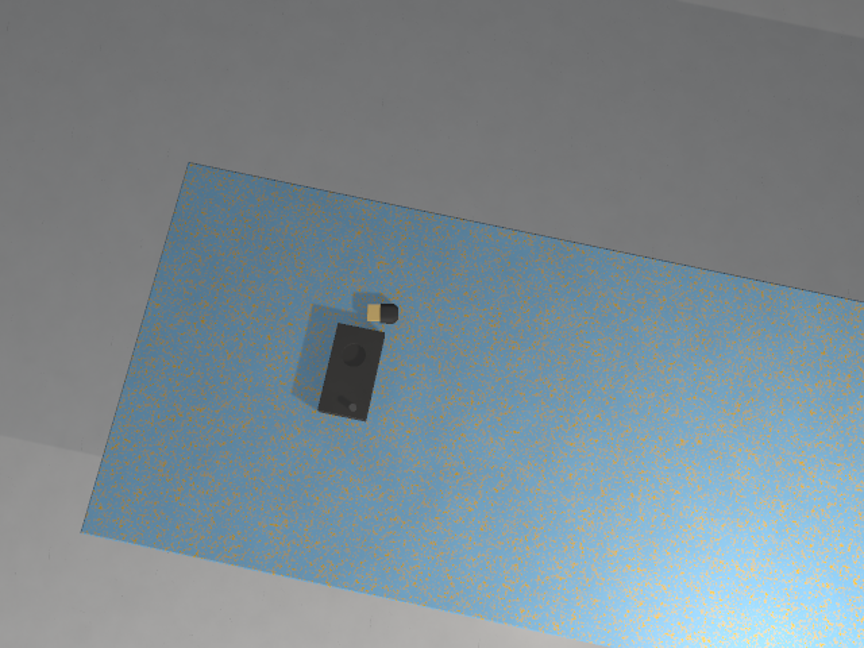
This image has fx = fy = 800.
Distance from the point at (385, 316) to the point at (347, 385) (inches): 4
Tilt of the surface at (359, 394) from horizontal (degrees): 0
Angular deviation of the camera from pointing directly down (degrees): 12
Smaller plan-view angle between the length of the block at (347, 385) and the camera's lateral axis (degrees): 78
